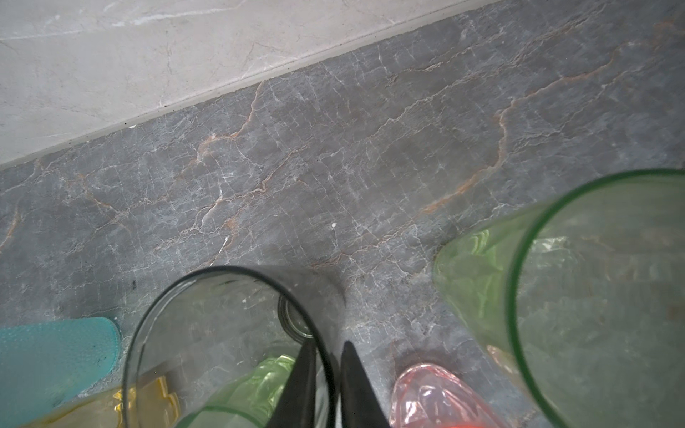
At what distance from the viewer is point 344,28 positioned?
0.242 m

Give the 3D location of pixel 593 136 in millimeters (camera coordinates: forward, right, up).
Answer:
(197, 219, 60)

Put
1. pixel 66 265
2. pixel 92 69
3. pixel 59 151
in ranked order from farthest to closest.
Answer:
pixel 59 151 > pixel 66 265 > pixel 92 69

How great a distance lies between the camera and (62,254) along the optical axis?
0.917ft

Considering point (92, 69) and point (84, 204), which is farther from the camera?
point (84, 204)

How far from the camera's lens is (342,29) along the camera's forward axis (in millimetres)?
243

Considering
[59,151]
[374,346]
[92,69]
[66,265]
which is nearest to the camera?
[374,346]

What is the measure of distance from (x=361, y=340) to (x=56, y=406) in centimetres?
26.6

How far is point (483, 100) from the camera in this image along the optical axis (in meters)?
0.216

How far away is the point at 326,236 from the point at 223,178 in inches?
4.92

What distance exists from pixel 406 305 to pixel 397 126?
0.503ft

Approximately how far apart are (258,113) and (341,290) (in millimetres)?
190

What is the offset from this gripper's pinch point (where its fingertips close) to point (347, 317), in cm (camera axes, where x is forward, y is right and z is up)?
(11.8, 1.9, -3.6)

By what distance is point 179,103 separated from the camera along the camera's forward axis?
27.7 cm

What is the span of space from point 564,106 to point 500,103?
49 millimetres

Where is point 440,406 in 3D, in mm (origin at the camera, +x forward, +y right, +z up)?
(192, 91, -144)

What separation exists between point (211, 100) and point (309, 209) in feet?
0.541

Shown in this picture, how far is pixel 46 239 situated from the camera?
286 millimetres

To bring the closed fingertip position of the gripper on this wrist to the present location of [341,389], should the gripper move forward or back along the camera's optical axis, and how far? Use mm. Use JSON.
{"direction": "back", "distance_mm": 26}

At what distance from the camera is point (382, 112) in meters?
0.231

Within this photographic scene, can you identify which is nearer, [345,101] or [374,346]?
[374,346]

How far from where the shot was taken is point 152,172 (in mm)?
270

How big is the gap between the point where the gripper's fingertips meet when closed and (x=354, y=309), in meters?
0.125

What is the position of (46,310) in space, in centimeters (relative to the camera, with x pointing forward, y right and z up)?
(27.5, -32.4, -10.4)

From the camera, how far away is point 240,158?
0.252 metres

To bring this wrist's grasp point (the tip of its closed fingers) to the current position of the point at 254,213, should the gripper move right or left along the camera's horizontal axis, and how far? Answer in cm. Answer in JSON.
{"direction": "left", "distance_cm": 7.3}

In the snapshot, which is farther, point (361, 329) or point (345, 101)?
point (345, 101)
